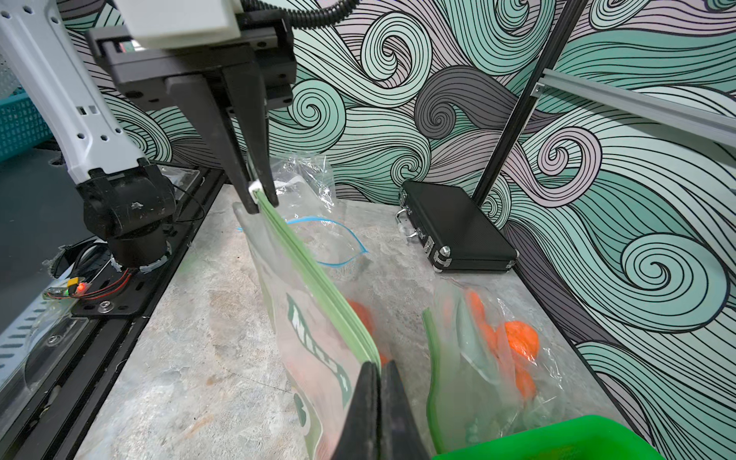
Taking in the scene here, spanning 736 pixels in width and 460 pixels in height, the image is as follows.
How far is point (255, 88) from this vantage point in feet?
0.500

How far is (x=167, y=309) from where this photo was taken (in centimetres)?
36.2

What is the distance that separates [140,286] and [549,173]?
0.845m

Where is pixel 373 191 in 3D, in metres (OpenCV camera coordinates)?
(-0.006, -0.102, 0.792)

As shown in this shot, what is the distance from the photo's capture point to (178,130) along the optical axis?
0.592 metres

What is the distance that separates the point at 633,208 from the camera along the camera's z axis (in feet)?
1.559

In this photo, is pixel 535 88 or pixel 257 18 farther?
pixel 535 88

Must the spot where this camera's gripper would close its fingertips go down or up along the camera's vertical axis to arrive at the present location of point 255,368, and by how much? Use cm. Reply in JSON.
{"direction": "down", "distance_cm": 12.0}

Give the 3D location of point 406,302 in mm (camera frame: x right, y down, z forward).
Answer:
(58, 131, 487)

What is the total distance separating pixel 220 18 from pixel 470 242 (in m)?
0.572

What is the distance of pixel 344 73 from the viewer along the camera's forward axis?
600mm

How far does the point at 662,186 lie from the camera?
0.439 metres

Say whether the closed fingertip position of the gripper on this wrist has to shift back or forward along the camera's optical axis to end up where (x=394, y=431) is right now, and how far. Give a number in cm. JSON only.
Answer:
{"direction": "back", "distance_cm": 3.2}

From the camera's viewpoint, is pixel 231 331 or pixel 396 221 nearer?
pixel 231 331

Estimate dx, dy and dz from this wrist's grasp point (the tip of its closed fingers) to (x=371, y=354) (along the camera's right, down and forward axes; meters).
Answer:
(-0.002, -0.007, 0.001)

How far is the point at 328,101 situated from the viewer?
0.626 metres

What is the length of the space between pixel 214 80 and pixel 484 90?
2.328 feet

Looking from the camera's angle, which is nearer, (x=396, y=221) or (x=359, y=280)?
(x=359, y=280)

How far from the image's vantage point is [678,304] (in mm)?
405

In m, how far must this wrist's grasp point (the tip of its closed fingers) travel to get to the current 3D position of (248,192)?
0.135

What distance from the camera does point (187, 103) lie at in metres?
0.143

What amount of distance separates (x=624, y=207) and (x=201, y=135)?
665 millimetres

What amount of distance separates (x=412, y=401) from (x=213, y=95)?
15.25 inches

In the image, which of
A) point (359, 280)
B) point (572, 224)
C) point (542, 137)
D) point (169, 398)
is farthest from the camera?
point (542, 137)

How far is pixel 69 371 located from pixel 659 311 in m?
0.820

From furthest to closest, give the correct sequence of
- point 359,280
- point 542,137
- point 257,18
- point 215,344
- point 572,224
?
point 542,137 > point 572,224 > point 359,280 > point 215,344 > point 257,18

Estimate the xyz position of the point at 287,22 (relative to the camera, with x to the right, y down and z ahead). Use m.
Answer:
(-0.054, -0.117, 0.158)
